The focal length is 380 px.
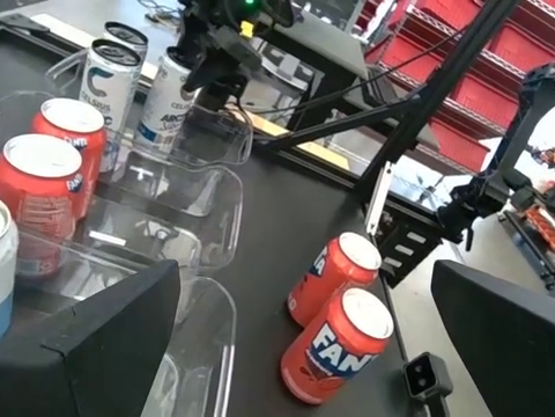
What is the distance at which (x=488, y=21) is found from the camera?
23.86 inches

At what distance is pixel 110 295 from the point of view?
80 millimetres

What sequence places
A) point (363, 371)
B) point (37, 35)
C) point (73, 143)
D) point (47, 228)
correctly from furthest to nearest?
point (37, 35), point (363, 371), point (73, 143), point (47, 228)

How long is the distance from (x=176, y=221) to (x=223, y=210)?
70 mm

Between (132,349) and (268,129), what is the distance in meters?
0.811

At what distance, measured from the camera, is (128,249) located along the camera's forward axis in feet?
1.398

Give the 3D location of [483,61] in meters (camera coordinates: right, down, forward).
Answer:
(1.650, -1.170, 2.999)

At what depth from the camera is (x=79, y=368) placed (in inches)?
2.52

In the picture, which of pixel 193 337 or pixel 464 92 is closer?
pixel 193 337

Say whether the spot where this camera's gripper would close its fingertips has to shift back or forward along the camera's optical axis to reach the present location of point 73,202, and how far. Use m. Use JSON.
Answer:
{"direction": "forward", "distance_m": 0.206}

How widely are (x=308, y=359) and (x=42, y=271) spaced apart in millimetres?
260

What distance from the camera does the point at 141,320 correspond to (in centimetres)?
8.6

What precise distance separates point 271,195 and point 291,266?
16.1 cm

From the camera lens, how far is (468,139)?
3.339 meters

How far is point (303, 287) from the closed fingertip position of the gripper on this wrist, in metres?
0.346

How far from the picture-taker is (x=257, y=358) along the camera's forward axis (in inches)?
15.68

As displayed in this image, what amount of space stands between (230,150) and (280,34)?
0.614 m

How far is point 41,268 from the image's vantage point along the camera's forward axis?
12.99 inches

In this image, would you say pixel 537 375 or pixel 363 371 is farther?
pixel 363 371

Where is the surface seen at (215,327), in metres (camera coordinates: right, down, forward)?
(-0.052, 0.099, 0.310)

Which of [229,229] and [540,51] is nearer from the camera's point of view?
[229,229]

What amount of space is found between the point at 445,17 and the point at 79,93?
290.6cm

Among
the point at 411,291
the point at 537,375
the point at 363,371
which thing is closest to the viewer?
the point at 537,375

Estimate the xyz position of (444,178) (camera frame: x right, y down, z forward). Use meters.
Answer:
(1.534, -0.270, 3.451)

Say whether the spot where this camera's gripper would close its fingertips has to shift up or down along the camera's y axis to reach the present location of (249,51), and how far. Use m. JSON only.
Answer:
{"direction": "up", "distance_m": 0.199}

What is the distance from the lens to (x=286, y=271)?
524 mm

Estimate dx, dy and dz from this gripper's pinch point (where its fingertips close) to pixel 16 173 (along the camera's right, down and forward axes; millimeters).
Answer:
(-205, -47, 167)
